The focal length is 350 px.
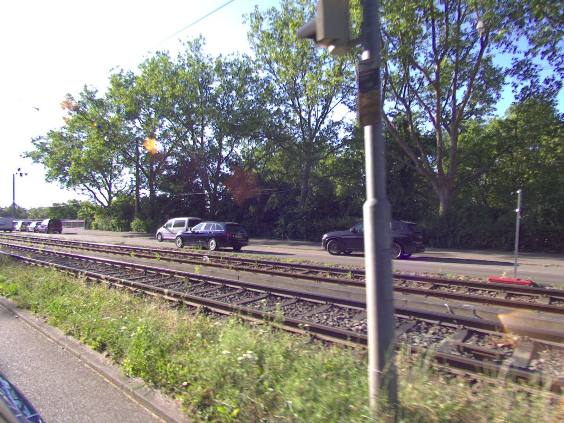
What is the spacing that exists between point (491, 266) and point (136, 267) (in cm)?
1275

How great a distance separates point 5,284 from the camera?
24.4 ft

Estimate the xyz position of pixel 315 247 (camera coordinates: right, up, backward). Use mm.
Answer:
(2101, -2187, -21906)

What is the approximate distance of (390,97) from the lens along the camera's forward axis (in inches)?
79.8

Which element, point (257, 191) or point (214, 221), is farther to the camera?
point (214, 221)

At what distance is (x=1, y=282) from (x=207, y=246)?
10133 mm

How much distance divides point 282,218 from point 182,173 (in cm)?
1296

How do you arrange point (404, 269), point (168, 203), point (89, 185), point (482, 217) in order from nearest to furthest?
point (404, 269) < point (482, 217) < point (168, 203) < point (89, 185)

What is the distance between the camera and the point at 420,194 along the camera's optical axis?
83.0 ft

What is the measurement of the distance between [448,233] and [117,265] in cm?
1627

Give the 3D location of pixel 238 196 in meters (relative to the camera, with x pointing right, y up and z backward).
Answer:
(-3.64, 1.26, -29.51)

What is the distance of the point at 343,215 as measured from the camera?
2561 cm

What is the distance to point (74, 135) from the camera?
43519 millimetres

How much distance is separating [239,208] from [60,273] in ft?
70.1

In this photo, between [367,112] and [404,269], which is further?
[404,269]

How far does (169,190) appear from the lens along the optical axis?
3422 cm

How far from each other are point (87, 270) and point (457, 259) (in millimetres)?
14465

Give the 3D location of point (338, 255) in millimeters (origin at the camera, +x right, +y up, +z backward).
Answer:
(2663, -2016, -16460)

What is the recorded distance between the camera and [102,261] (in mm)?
12871

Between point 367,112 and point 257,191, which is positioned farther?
point 257,191

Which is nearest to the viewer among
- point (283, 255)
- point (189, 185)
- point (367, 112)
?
point (367, 112)

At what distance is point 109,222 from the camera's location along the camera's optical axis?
150 feet

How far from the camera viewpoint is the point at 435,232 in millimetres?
19332
